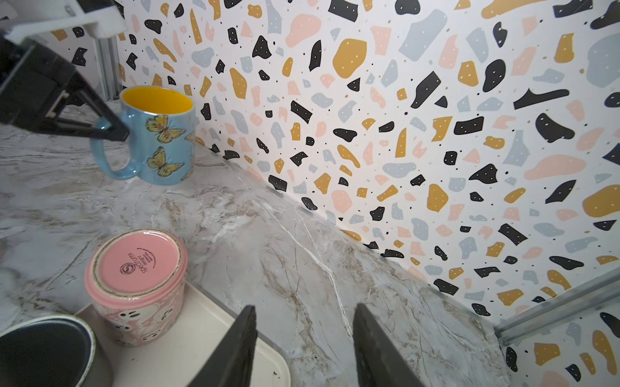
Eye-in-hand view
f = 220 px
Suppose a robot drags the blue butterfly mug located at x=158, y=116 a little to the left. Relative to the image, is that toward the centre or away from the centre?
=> away from the centre
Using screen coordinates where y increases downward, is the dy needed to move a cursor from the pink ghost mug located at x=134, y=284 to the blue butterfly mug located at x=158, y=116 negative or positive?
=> negative
